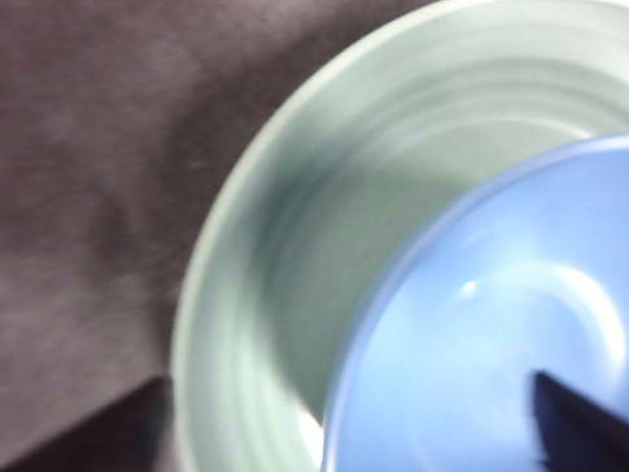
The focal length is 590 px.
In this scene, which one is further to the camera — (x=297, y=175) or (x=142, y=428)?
(x=297, y=175)

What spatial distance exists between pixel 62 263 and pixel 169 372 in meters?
0.04

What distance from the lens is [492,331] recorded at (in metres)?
0.17

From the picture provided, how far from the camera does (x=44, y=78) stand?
0.516 ft

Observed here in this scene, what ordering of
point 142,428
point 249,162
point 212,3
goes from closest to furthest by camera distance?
1. point 142,428
2. point 249,162
3. point 212,3

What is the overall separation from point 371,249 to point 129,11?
0.09m

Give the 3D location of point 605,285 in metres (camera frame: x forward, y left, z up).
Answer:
(0.168, -0.085, -0.015)

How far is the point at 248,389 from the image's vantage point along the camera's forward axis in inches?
6.30

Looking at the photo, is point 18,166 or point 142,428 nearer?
point 142,428

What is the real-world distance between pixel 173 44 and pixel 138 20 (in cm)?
1.0

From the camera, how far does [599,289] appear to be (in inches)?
6.67

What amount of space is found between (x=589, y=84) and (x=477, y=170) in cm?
3.9

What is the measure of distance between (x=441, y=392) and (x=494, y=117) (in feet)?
0.27

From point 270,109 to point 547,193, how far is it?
0.08 metres

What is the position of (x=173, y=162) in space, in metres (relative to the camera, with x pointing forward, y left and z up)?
(0.163, 0.038, 0.020)

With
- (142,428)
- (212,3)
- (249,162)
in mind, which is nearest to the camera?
(142,428)

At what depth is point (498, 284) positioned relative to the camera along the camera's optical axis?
0.17 meters

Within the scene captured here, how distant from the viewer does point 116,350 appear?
16.6 centimetres

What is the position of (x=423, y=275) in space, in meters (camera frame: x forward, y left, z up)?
(0.160, -0.030, -0.011)

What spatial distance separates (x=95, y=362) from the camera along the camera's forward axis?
0.542 feet

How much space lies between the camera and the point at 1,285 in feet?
0.53

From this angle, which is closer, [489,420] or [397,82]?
[397,82]

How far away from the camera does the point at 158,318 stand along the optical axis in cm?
16.7
